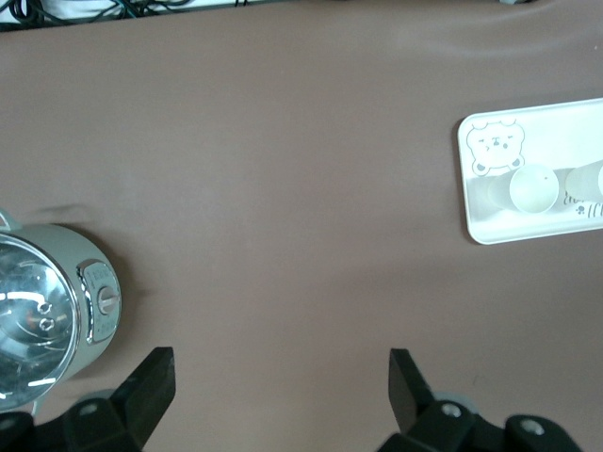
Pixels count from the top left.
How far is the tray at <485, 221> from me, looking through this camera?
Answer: The depth is 625 mm.
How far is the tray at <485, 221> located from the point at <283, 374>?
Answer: About 437 mm apart.
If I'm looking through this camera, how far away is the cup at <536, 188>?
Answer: Around 547 mm.
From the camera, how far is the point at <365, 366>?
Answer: It's 634 mm away.
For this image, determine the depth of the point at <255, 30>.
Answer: About 601 mm from the camera.
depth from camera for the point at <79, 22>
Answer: About 597 mm from the camera.
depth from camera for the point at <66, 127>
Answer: 597 mm, roughly.
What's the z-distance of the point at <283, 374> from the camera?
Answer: It's about 629 mm away.
